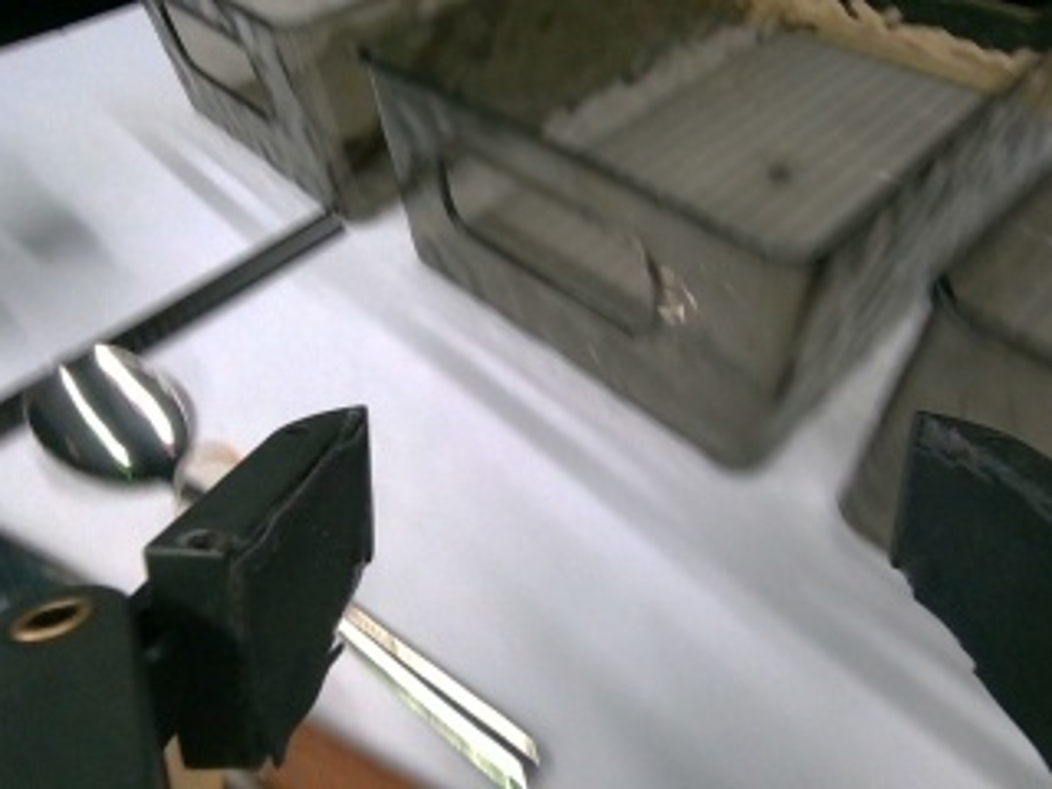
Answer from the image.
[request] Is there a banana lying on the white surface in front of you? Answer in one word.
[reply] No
[request] what depth is the spoon bowl at (113, 409) at
(Unit: metres)
[reply] 0.204 meters
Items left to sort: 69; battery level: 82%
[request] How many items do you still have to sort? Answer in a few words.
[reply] 69 items
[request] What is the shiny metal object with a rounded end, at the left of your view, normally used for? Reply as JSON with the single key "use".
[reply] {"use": "scooping, stirring or eating food"}
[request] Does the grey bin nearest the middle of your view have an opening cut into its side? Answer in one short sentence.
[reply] Yes, it has a long opening in its side.
[request] In the real world, how wide is the spoon bowl at (113, 409) in metres?
[reply] 0.044 meters
